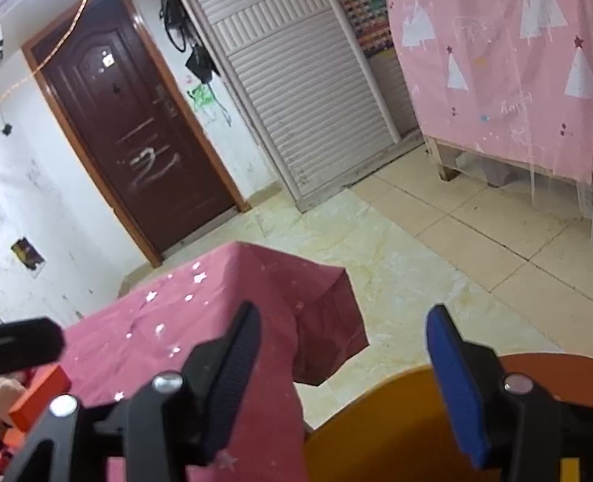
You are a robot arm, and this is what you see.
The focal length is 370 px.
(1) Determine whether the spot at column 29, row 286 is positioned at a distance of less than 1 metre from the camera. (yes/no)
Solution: no
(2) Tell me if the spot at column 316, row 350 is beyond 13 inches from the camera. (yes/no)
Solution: yes
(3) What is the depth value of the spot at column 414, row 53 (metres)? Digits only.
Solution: 1.372
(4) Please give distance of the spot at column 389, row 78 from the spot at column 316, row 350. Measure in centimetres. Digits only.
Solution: 201.5
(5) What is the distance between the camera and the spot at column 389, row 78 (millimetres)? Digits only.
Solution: 2055
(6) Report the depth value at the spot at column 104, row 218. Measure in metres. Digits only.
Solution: 2.538
